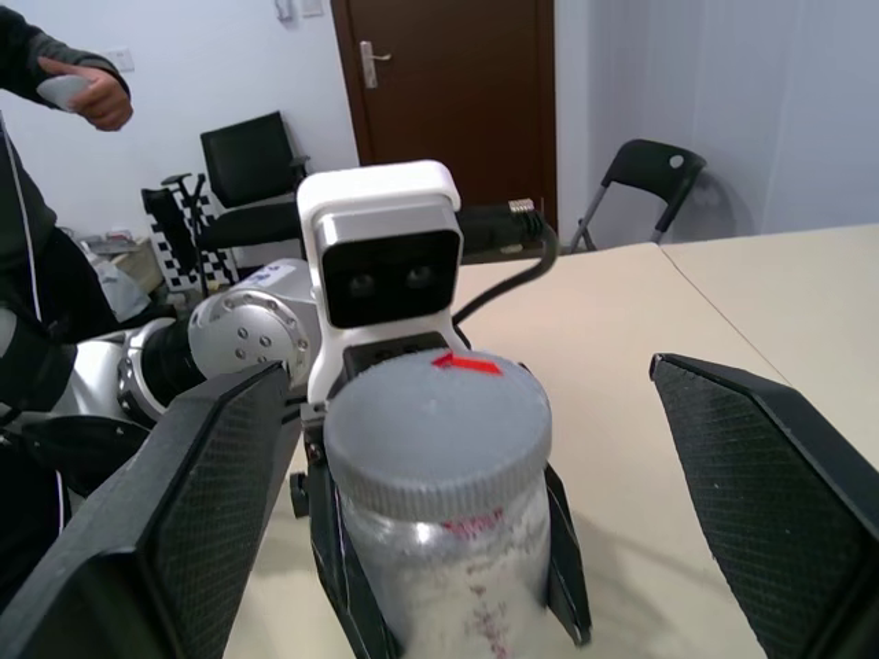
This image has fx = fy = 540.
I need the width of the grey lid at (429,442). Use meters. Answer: Roughly 0.045 m.
